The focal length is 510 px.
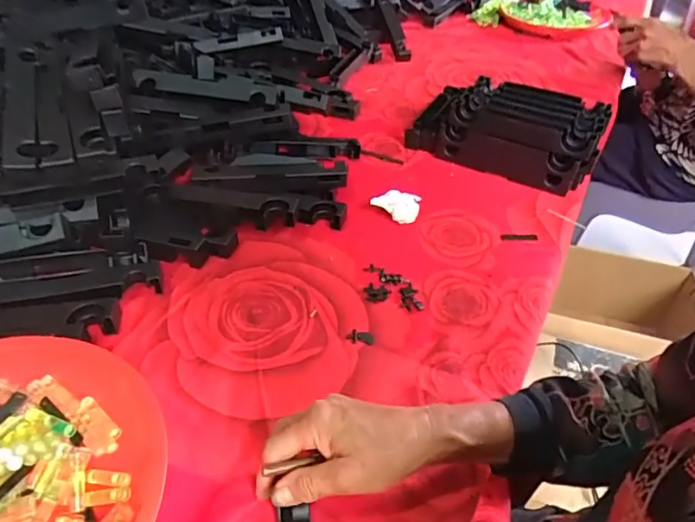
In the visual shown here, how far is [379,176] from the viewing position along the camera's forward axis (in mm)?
740

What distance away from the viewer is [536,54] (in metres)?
1.061

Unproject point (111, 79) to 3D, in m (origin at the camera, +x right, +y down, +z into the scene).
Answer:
(-0.271, -0.209, 0.590)

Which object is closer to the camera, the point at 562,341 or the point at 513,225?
the point at 513,225

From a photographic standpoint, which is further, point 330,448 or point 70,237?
point 70,237

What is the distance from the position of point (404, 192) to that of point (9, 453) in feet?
1.659

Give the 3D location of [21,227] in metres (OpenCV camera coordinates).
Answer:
(-0.353, -0.036, 0.554)

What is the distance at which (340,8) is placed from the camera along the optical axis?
1.098m

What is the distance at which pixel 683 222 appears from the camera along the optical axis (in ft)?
3.460

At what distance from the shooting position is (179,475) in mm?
392

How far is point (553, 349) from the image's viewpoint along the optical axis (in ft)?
2.942

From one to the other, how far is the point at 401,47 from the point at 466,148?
0.467 metres

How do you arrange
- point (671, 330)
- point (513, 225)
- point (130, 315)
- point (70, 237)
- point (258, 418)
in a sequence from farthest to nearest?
point (671, 330)
point (513, 225)
point (70, 237)
point (130, 315)
point (258, 418)

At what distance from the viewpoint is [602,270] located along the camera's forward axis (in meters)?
1.103

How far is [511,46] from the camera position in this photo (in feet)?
3.618

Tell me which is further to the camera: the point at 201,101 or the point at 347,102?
the point at 347,102

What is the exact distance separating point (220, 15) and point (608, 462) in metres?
0.958

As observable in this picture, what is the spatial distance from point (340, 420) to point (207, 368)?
17.6 centimetres

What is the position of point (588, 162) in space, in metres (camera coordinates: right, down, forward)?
(0.328, -0.134, 0.699)

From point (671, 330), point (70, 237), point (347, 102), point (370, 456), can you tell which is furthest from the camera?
point (671, 330)

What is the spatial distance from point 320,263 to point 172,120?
0.291 m

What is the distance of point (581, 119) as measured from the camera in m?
0.708

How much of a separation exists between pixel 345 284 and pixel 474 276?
0.150 metres
